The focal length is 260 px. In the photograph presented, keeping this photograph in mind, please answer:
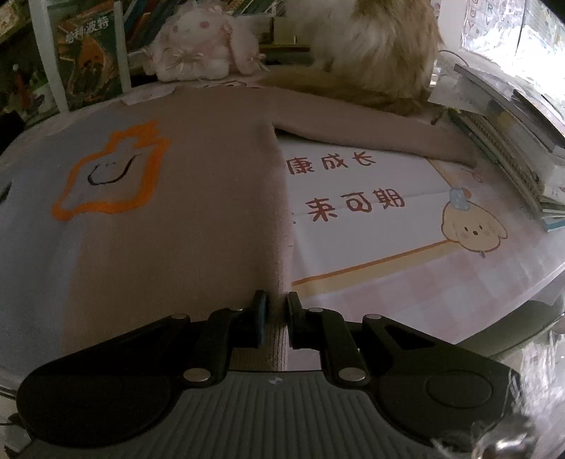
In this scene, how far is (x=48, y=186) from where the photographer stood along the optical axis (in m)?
0.242

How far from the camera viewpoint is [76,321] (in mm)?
131

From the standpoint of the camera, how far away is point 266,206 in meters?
0.190

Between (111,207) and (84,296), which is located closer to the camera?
(84,296)

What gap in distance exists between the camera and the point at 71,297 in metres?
0.142

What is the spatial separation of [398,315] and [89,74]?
656 millimetres

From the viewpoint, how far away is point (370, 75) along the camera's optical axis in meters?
0.308

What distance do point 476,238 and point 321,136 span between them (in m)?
0.201

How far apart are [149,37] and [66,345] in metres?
0.647

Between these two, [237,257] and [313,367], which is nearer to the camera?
[313,367]

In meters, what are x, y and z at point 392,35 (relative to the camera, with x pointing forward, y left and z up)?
(0.266, -0.170, 0.285)

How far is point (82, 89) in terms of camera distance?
396mm

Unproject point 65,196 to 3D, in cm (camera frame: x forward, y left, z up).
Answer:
(22.6, 23.3, 4.4)

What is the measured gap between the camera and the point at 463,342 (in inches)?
5.66

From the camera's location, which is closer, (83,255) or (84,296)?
(84,296)

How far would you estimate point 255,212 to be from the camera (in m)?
0.186

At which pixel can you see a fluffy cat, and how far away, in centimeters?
[381,46], 27.4 centimeters

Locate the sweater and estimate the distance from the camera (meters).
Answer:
[177, 230], 0.181 meters

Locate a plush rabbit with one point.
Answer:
(198, 42)

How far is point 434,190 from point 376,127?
11.6 centimetres
